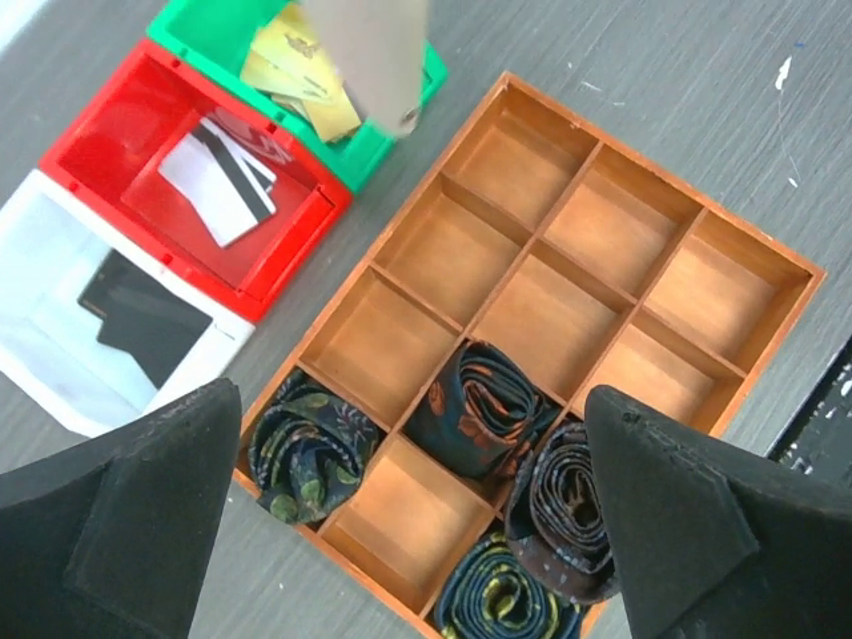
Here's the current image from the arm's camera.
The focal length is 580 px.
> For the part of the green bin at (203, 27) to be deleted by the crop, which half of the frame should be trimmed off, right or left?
left
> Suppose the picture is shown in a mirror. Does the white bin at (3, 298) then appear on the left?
no
